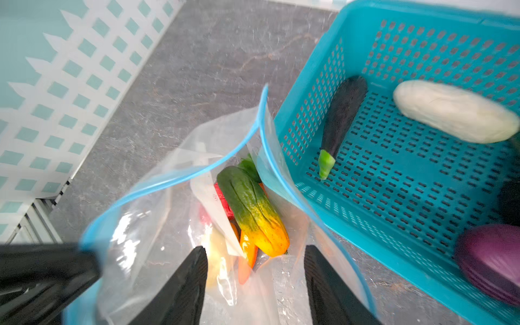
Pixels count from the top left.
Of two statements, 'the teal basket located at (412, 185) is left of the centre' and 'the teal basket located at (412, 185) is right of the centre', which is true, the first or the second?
The second.

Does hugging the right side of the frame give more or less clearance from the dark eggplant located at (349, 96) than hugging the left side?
Less.

